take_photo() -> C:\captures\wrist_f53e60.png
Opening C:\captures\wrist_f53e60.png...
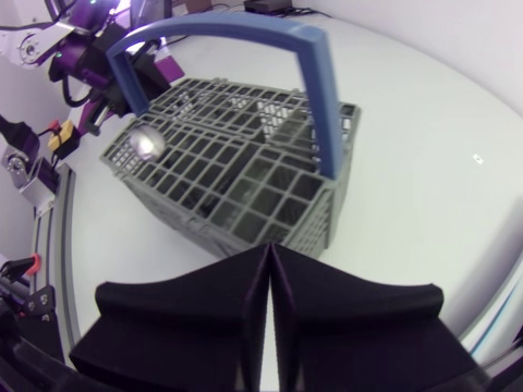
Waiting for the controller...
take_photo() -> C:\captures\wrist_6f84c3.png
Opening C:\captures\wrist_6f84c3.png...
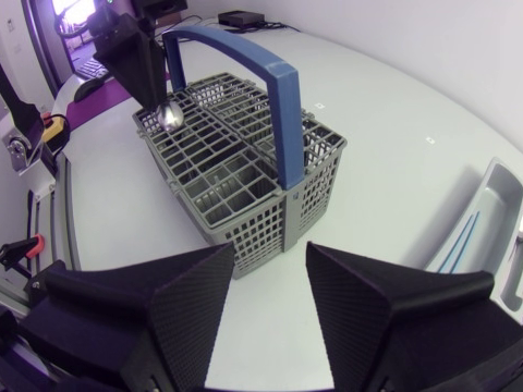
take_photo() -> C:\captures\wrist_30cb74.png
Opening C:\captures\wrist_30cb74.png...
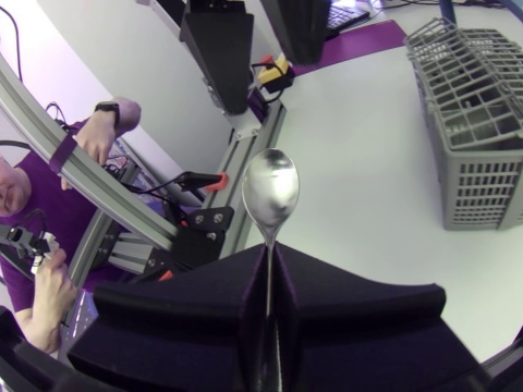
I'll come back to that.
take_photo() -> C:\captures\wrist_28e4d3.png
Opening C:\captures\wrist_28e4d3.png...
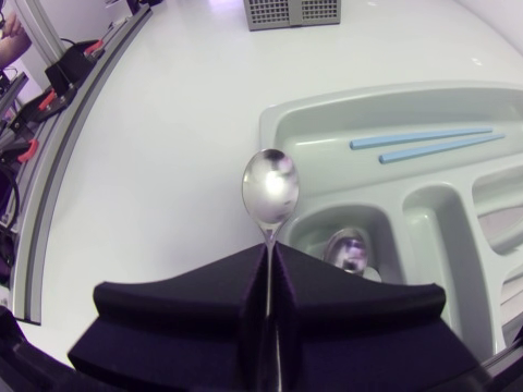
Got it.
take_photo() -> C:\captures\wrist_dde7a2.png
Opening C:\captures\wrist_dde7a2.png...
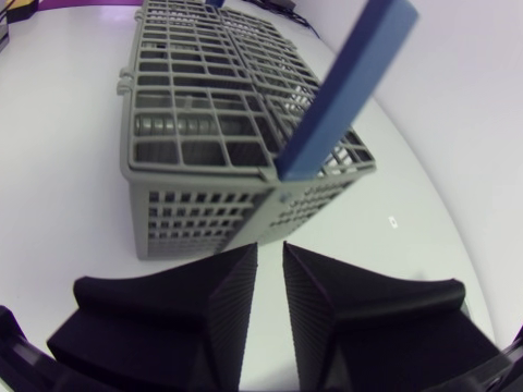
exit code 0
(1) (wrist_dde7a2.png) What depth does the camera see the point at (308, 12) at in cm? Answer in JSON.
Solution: {"result_cm": 76.8}
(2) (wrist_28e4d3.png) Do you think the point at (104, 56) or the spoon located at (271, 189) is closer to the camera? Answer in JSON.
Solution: {"result": "spoon located at (271, 189)"}
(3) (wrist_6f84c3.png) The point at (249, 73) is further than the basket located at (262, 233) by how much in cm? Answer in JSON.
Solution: {"result_cm": 36.3}
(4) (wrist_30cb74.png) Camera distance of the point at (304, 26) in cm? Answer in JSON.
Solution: {"result_cm": 6.8}
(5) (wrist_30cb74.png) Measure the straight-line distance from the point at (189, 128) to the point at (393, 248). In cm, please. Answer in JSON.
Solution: {"result_cm": 152.6}
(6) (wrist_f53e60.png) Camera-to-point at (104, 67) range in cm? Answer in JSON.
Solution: {"result_cm": 21.5}
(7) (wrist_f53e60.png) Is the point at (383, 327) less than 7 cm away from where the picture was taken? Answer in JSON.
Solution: {"result": true}
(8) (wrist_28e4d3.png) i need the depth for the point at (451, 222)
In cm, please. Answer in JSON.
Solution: {"result_cm": 11.9}
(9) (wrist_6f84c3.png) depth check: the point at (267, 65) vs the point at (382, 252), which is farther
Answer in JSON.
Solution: {"result": "point at (382, 252)"}
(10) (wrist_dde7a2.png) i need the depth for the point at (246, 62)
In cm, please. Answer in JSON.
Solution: {"result_cm": 15.5}
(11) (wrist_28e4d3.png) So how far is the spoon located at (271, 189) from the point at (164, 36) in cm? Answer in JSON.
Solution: {"result_cm": 43.8}
